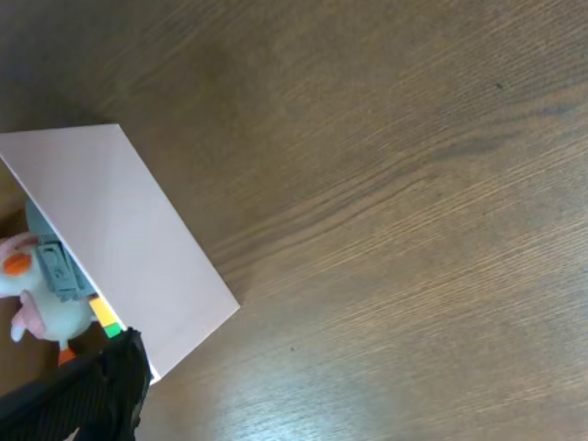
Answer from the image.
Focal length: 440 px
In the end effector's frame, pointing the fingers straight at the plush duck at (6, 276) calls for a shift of 304 mm left and 147 mm down.
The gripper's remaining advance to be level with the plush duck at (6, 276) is 235 mm.
